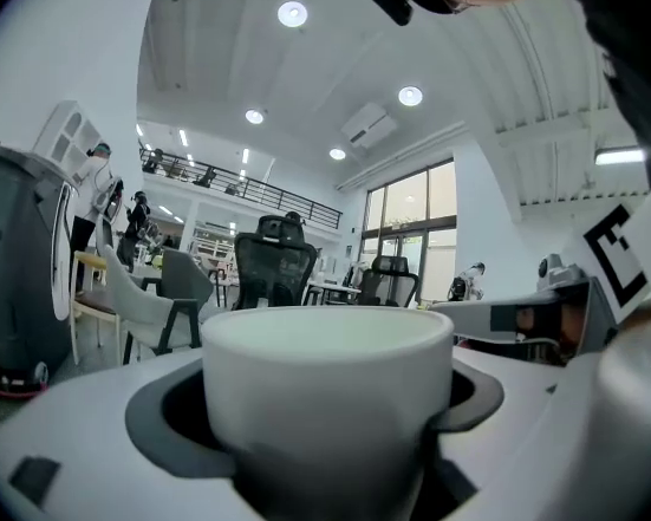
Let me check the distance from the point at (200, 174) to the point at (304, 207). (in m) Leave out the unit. 3.626
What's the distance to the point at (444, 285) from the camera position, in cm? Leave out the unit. 345.0
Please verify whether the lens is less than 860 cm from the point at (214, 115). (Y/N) Y
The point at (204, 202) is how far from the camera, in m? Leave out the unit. 4.535
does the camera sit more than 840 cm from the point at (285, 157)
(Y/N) N
